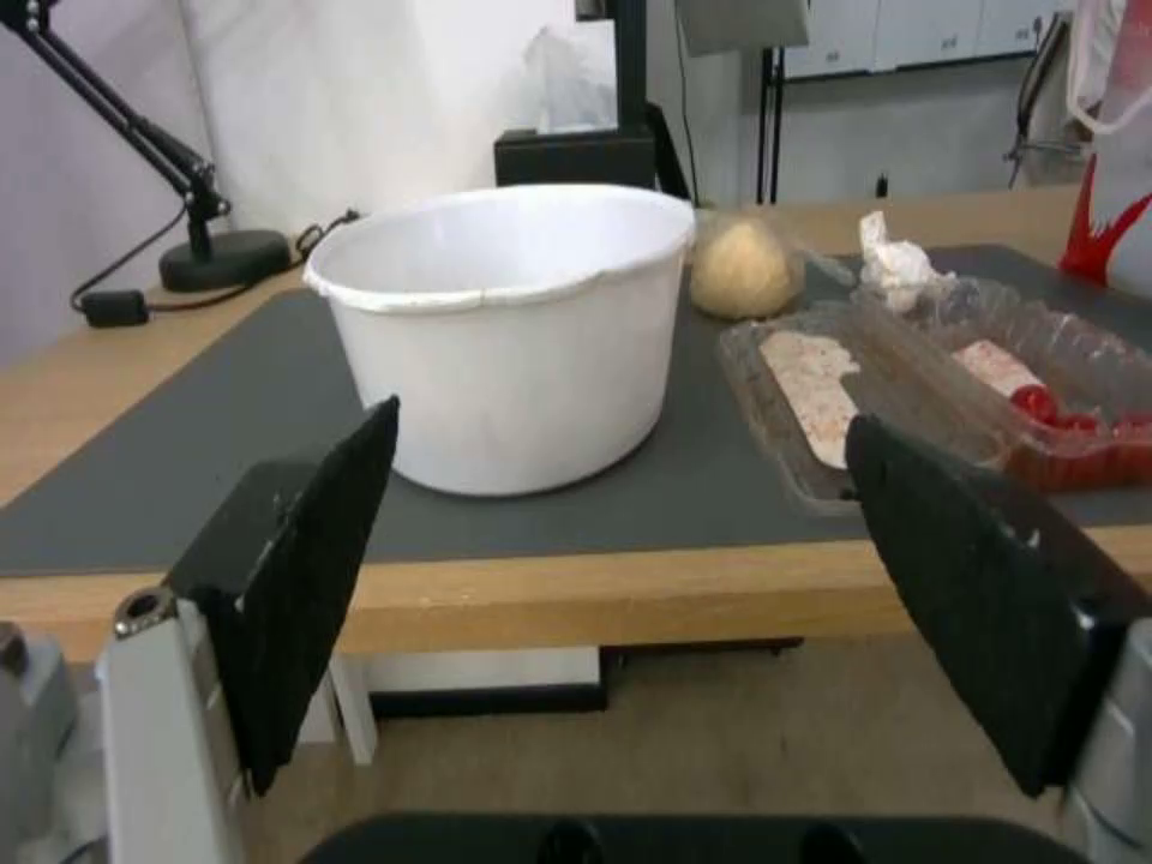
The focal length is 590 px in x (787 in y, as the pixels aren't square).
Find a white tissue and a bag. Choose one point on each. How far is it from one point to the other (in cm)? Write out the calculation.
White tissue: pixel (570, 58), depth ~ 73.1 cm
Bag: pixel (1110, 238), depth ~ 47.5 cm
Gap in the image plane ~ 50.4 cm
Depth gap = 73.1 - 47.5 = 25.6 cm
Total distance = sqrt(gap in the image plane**2 + depth gap**2) = sqrt(50.4**2 + 25.6**2) = 56.5 cm
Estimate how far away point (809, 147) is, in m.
3.146
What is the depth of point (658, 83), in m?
2.990
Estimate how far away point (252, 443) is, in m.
0.380
